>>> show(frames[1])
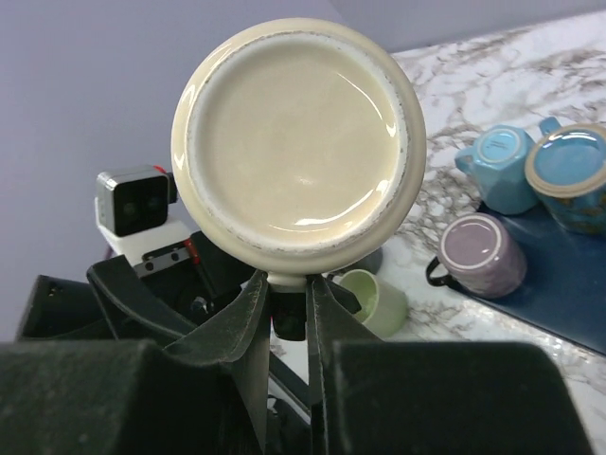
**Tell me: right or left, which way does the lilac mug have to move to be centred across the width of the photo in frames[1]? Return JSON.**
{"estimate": "left"}

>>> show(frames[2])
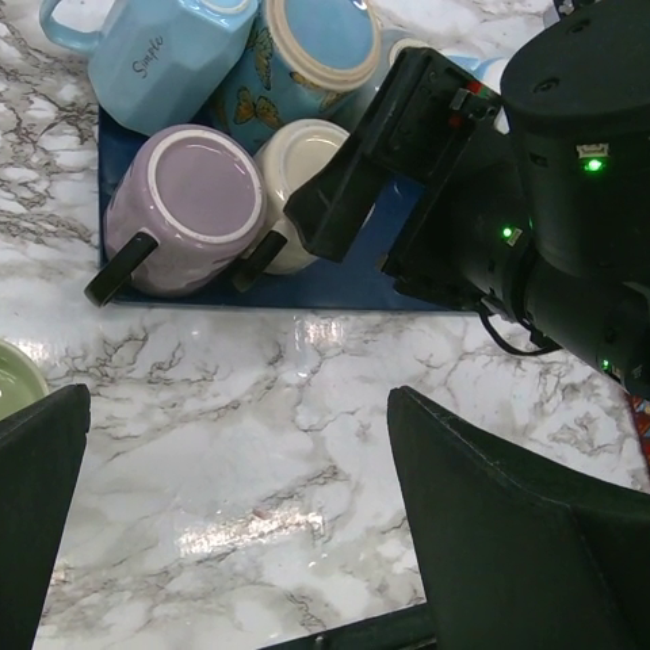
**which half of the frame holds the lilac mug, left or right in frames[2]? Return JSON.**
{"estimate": "left"}

